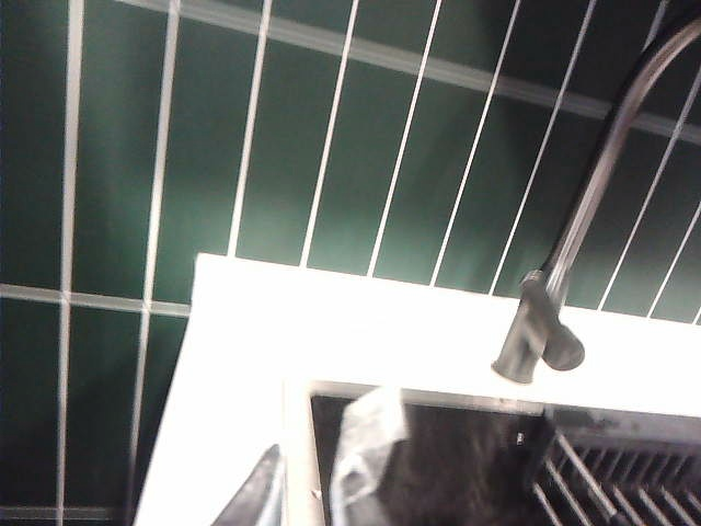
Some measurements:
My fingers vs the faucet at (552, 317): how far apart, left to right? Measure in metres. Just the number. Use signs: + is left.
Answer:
-0.18
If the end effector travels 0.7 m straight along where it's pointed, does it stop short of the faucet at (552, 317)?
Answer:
no
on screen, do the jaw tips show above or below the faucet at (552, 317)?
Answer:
below
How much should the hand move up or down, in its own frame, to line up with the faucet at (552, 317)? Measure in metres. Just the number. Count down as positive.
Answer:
0.18
